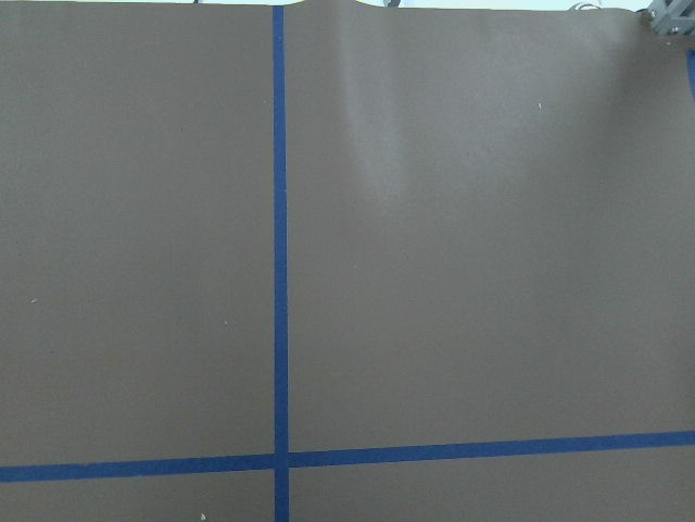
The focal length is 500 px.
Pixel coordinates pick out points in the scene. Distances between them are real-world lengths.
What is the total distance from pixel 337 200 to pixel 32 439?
0.283m

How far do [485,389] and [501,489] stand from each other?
0.230 ft

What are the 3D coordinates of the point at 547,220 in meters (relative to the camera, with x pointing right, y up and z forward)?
(0.170, 0.036, 0.429)

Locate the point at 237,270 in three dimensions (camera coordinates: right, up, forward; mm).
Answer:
(-87, -6, 396)

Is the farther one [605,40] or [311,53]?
[605,40]

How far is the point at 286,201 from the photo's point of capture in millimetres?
416

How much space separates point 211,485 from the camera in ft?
1.145

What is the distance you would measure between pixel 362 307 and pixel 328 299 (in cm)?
2.7

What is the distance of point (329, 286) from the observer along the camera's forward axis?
15.64 inches

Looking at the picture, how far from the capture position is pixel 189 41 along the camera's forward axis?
45.5 centimetres

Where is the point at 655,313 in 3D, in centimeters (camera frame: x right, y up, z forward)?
(25.1, -4.1, 41.1)

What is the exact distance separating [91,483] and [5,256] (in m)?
0.183

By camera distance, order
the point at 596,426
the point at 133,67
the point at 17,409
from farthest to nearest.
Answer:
the point at 133,67
the point at 596,426
the point at 17,409

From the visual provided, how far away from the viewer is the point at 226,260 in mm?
397

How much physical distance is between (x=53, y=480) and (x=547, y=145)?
469mm

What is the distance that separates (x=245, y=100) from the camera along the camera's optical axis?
44.1 cm

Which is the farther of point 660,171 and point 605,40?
point 605,40

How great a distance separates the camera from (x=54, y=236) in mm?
393

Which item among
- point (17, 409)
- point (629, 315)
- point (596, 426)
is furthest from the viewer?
point (629, 315)

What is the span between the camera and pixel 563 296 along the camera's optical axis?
40.9cm

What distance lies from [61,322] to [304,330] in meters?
0.180

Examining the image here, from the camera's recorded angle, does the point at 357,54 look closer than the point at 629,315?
No

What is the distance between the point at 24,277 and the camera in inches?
15.02
